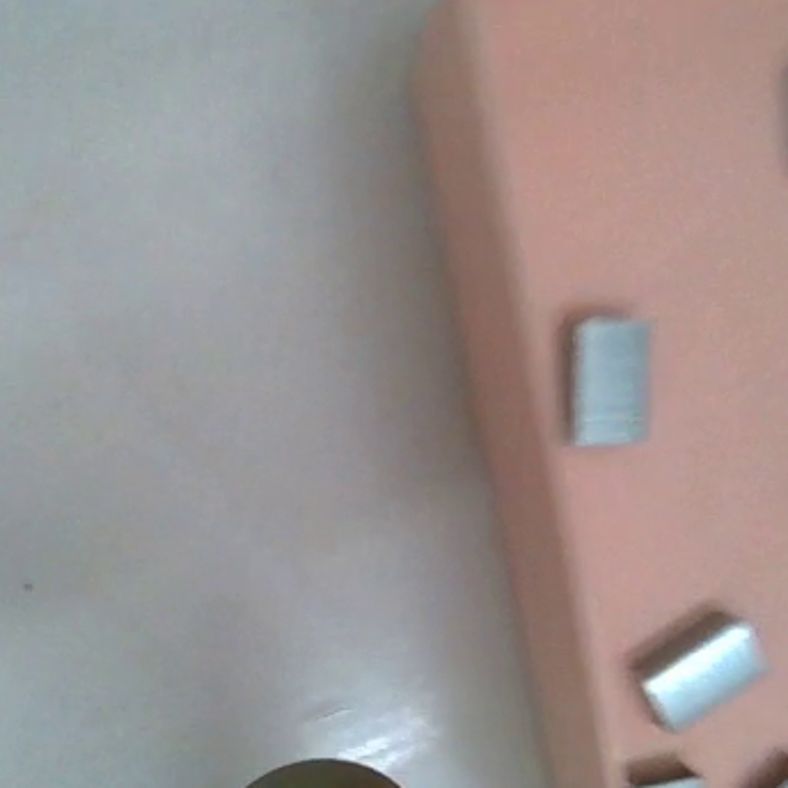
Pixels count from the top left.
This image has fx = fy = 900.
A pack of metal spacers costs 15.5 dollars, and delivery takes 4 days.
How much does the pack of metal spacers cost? The pack costs 15.5 dollars.
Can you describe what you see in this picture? A salmon-pink tray-like object with several small, shiny silver pieces on it sits on a pale, slightly glossy surface, with a dark rounded shape at the bottom edge.
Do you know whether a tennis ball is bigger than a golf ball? Yes, a tennis ball is bigger than a golf ball.
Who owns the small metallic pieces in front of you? I can't tell from the photo.
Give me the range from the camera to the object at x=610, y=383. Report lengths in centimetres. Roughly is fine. Roughly 15cm.
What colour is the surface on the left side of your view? It is a pale grey.
